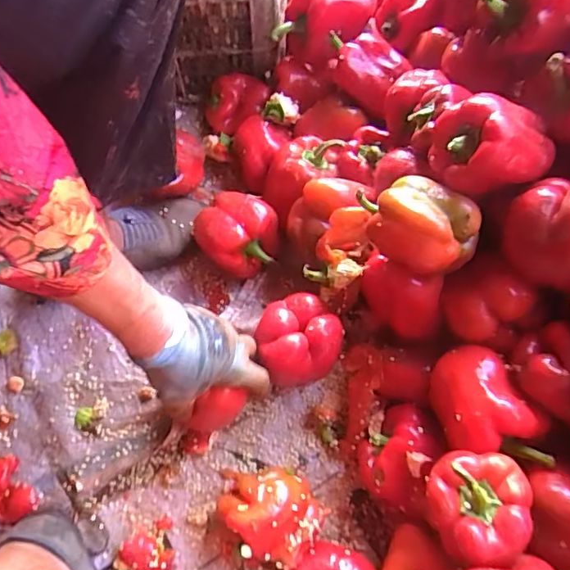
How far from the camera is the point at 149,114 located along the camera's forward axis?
17.78 inches

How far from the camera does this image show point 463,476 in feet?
1.353

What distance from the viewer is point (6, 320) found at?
0.642m

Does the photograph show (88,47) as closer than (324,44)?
Yes

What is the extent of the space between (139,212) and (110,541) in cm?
38.4

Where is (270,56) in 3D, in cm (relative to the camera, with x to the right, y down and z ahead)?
(-2.0, -32.0, 72.4)

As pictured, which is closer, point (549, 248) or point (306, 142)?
point (549, 248)

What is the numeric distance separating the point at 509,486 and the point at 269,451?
0.268 metres

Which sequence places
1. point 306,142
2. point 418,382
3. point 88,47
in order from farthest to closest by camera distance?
point 306,142
point 418,382
point 88,47

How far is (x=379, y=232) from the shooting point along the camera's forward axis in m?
0.483

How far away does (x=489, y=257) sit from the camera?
531 mm

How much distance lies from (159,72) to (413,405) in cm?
40.7

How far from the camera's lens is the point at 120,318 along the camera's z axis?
1.306 ft

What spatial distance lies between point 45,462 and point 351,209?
446mm

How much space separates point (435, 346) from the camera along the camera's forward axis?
0.568 meters

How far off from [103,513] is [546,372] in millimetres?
475

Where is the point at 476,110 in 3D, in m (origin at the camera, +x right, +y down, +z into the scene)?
(0.167, -0.152, 0.452)

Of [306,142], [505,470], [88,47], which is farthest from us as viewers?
[306,142]

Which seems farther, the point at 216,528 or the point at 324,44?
the point at 324,44

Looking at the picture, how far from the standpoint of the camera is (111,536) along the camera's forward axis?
553 millimetres

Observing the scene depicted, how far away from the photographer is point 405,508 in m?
0.521

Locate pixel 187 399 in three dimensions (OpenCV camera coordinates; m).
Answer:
(-0.090, 0.106, 0.479)

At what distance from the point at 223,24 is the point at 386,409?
1.708 ft
